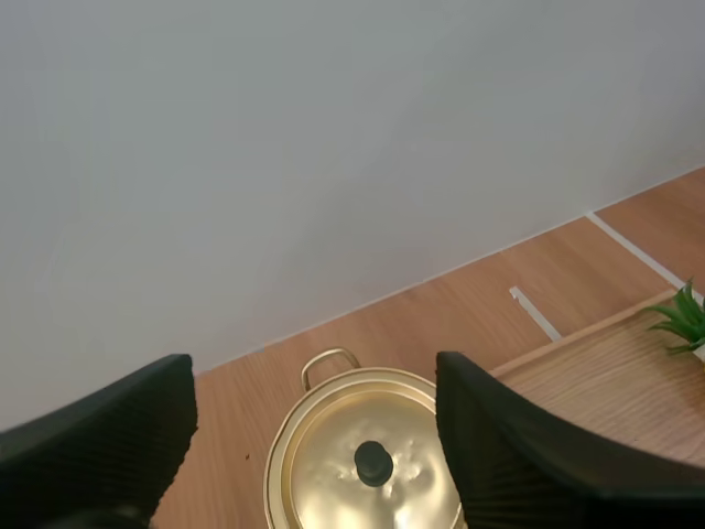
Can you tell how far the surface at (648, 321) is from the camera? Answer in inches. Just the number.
17.7
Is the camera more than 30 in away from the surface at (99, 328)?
No
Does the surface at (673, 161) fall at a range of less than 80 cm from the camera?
Yes
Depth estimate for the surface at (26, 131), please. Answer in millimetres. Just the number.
255
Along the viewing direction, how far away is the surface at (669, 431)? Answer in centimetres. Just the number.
37.5
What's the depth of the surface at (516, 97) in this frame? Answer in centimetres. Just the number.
38.7
